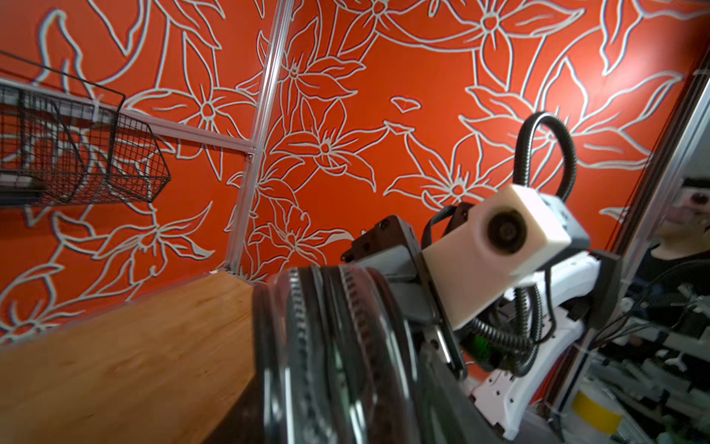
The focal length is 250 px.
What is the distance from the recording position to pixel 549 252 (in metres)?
0.114

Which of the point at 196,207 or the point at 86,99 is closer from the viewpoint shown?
the point at 86,99

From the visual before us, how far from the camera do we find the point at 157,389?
41.9 cm

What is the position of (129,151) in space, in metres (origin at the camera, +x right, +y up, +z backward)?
(-0.473, 0.121, -0.511)

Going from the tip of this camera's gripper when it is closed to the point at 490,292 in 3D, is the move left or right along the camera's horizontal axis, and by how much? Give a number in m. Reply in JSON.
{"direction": "right", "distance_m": 0.069}

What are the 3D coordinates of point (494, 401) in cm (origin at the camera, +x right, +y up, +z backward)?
(21.2, -27.3, -38.9)

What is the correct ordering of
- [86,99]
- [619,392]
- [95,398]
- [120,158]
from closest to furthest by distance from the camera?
[95,398] → [86,99] → [120,158] → [619,392]

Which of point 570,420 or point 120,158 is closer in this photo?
point 120,158

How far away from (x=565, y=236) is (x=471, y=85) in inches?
25.09

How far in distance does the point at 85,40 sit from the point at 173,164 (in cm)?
25.2

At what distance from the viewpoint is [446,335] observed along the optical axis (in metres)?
0.142

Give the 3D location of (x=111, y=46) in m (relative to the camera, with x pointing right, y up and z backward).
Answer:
(-0.441, 0.280, -0.440)

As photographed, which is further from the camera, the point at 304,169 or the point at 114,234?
the point at 304,169

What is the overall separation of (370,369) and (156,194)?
529 millimetres

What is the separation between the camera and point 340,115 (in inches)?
29.49

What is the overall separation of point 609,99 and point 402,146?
0.465 metres

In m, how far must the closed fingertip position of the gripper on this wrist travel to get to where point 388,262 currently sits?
0.058

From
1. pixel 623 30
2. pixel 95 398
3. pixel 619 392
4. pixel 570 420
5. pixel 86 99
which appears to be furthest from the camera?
pixel 619 392

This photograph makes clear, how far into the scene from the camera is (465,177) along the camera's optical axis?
2.157 feet

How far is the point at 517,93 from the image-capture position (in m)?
0.606

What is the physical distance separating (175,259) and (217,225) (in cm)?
14.9

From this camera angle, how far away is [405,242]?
161 millimetres

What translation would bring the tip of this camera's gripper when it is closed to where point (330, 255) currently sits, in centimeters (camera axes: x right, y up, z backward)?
(-9.3, -7.1, -69.9)

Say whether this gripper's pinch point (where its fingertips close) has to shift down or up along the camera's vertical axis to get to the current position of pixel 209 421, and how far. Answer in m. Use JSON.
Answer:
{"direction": "down", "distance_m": 0.258}

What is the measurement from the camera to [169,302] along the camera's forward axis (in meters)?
0.613

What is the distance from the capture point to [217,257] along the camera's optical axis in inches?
33.10

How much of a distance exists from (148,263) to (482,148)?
0.889 metres
